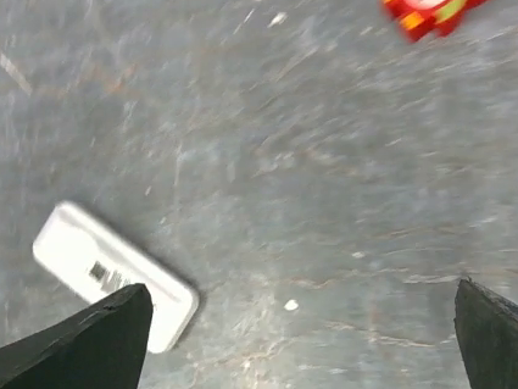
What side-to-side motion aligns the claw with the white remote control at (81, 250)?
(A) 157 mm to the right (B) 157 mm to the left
(B) 157 mm to the left
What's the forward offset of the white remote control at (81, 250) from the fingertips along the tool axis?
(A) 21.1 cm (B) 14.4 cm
(B) 14.4 cm
